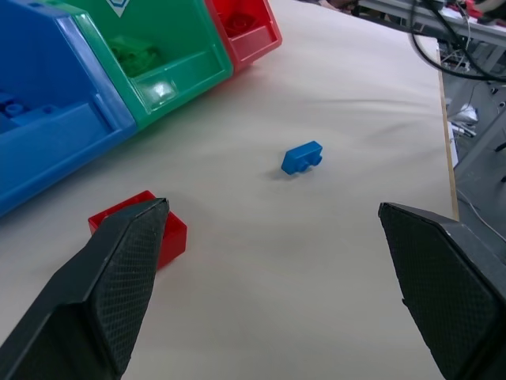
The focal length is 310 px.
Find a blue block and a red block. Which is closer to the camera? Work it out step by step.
Blue block: at (302, 157), depth ≈ 22.0 cm
Red block: at (173, 237), depth ≈ 14.0 cm
Compare the depths: 14.0 < 22.0
Answer: red block
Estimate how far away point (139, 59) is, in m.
0.237
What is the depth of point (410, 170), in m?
0.254
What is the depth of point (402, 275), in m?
0.088
